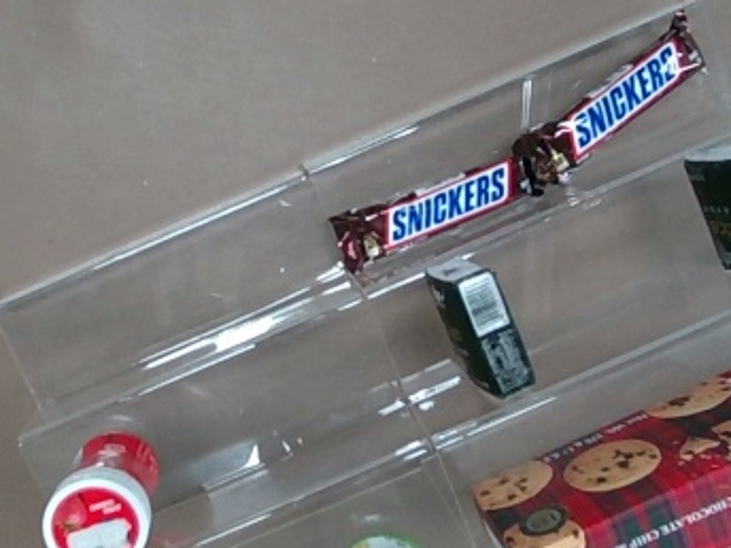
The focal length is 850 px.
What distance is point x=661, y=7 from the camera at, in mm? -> 603
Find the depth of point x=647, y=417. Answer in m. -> 0.452
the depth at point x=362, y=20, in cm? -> 57.3
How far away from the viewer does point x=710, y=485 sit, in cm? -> 38.8
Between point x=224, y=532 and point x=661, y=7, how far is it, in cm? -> 45.2
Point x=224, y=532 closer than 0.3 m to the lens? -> no
